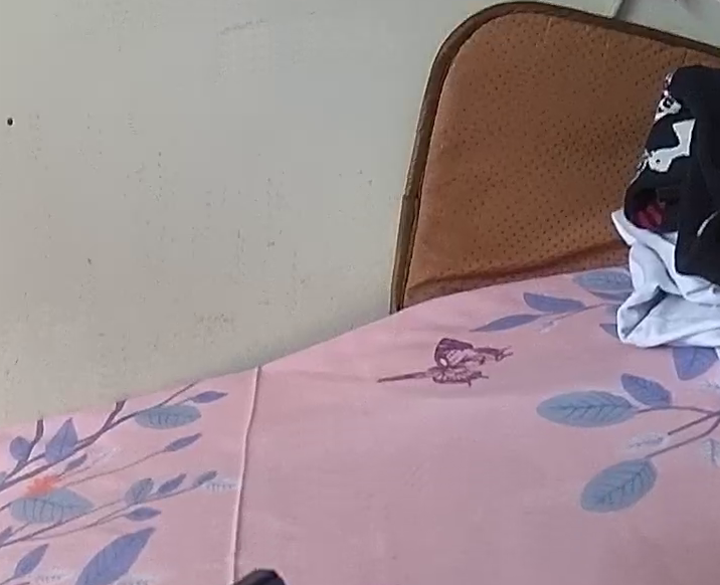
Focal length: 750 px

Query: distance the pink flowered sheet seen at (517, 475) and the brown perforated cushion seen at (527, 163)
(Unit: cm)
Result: It's about 26.1 centimetres.
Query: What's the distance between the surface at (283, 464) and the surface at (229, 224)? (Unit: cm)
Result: Roughly 19.2 centimetres in a straight line.
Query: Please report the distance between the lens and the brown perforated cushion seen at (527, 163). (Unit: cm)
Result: About 50.7 centimetres from the camera.
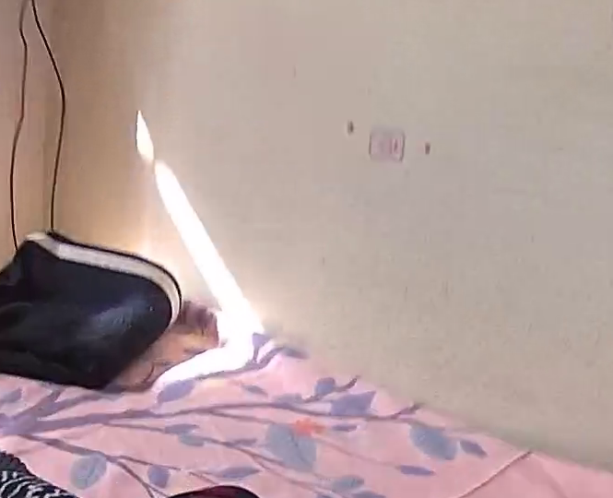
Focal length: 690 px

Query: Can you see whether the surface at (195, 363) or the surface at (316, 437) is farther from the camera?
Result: The surface at (195, 363) is further away.
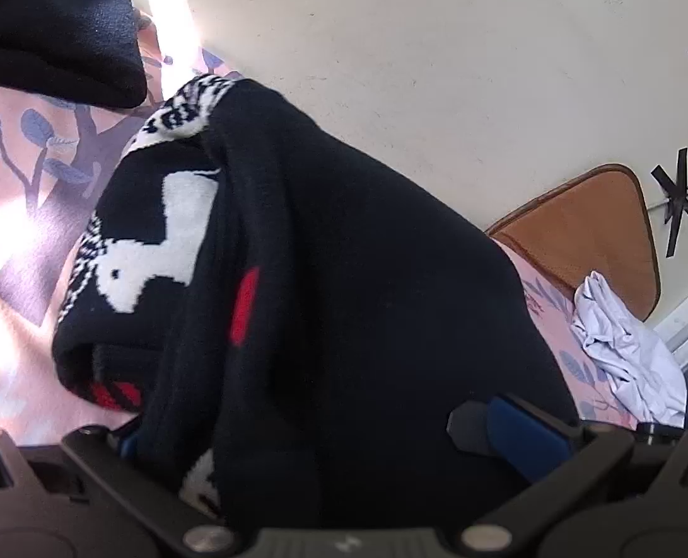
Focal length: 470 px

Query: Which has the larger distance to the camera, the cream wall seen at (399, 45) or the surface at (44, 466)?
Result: the cream wall seen at (399, 45)
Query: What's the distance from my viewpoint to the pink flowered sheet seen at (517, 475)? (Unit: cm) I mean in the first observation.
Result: Around 31.6 centimetres.
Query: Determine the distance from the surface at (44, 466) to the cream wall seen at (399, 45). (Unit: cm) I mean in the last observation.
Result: About 46.4 centimetres.
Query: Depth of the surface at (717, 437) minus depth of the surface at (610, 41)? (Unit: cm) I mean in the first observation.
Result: Roughly -18.9 centimetres.
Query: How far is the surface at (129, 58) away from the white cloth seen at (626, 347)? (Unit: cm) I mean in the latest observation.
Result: My estimate is 57.1 centimetres.
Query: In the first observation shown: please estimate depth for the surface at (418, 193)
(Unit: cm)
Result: That's 51.7 centimetres.
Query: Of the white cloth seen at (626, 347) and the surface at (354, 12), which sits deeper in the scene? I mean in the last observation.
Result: The white cloth seen at (626, 347).
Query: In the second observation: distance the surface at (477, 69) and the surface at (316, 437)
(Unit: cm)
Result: I get 30.2 centimetres.
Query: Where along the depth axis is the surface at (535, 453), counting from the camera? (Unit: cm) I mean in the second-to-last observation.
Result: It's 48.7 centimetres away.
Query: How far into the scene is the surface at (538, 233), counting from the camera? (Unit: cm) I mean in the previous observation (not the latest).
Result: Looks like 47.6 centimetres.
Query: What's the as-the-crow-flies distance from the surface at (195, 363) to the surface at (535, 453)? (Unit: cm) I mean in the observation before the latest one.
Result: About 32.3 centimetres.
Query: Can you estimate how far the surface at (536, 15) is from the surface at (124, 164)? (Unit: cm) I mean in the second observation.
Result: Somewhere around 52.5 centimetres.
